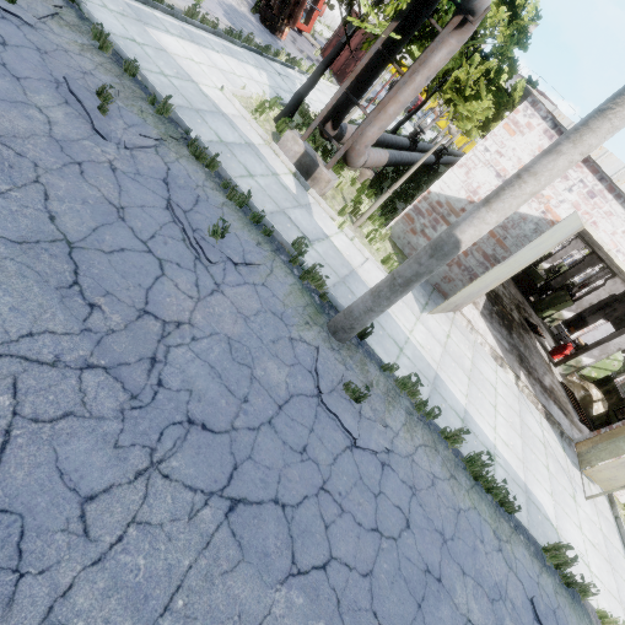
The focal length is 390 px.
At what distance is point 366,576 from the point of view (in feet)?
14.6

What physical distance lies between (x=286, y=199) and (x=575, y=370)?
1498 cm

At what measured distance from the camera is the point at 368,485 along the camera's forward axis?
5363 millimetres

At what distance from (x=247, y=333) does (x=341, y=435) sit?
198cm

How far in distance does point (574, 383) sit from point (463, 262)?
9491 mm

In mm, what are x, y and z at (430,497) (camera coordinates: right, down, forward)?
(1814, 2883, 6143)

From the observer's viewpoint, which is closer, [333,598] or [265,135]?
[333,598]

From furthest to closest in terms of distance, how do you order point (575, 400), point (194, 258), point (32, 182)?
point (575, 400), point (194, 258), point (32, 182)

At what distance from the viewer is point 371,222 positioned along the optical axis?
12436 millimetres

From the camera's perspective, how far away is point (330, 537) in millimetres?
4430

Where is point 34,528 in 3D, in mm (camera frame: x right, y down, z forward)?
(-2014, 1567, 2700)

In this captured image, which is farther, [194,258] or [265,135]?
[265,135]

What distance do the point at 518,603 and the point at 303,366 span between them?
4895mm

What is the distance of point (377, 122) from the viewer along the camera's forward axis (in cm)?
1007

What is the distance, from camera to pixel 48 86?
572 centimetres

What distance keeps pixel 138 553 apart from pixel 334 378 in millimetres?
3776

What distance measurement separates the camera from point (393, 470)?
5.92 meters

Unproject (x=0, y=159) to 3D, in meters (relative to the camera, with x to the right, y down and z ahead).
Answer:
(-3.61, -1.77, 4.38)

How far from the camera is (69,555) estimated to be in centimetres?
274

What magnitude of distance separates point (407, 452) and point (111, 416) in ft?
15.3

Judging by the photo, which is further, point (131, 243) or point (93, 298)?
point (131, 243)

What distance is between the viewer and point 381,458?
5.89m

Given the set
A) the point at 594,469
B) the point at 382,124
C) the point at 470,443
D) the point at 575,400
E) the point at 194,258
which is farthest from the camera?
the point at 575,400
